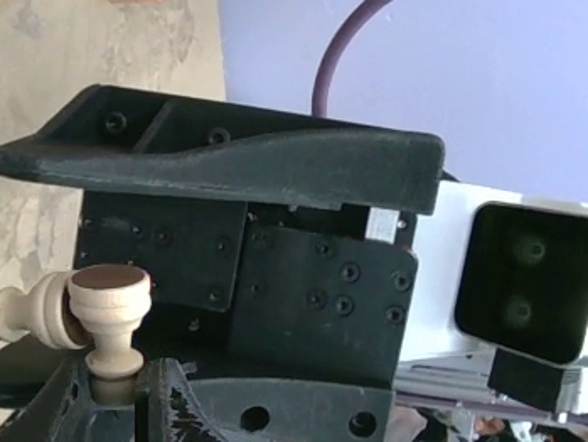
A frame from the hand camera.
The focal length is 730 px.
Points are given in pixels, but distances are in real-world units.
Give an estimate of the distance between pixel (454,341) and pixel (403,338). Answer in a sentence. In the real scene, pixel (454,341) and pixel (403,338) are separated by 2.7 centimeters, point to point.
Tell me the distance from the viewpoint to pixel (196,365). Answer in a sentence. By my estimate, pixel (196,365) is 18.8 centimeters from the camera.
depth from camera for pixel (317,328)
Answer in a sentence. Pixel (317,328) has a depth from the camera of 21.3 centimeters.
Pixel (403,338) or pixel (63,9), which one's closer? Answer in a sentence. Measured from the camera, the closer of pixel (63,9) and pixel (403,338) is pixel (403,338).
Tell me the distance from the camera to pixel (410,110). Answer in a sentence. The camera sees pixel (410,110) at a depth of 84.2 centimeters.
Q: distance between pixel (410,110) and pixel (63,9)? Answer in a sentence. A string stretched from pixel (410,110) to pixel (63,9) would measure 44.4 centimeters.
